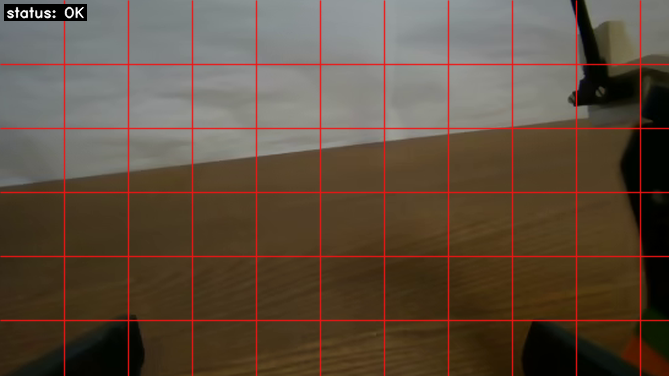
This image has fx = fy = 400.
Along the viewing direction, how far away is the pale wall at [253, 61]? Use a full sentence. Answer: Relative to the camera, the pale wall at [253, 61] sits at a depth of 0.572 m.
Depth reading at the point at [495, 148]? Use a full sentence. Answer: From where the picture was taken, the point at [495, 148] is about 0.641 m away.
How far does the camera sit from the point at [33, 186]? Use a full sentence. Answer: In this image, the depth of the point at [33, 186] is roughly 0.559 m.
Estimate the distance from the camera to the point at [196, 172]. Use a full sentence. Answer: From the viewpoint of this photo, the point at [196, 172] is 0.591 m away.
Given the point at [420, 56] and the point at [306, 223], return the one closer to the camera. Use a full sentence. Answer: Looking at the point at [420, 56] and the point at [306, 223], what sits nearer the lens is the point at [306, 223].
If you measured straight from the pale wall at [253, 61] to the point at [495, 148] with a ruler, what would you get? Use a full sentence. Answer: The distance of the pale wall at [253, 61] from the point at [495, 148] is about 0.399 m.
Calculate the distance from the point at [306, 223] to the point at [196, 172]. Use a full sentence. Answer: Measured in 3D, the distance from the point at [306, 223] to the point at [196, 172] is 0.225 m.
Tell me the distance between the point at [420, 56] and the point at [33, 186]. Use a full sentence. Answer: The distance of the point at [420, 56] from the point at [33, 186] is about 0.606 m.
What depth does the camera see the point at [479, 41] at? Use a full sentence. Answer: The point at [479, 41] lies at roughly 0.636 m from the camera.
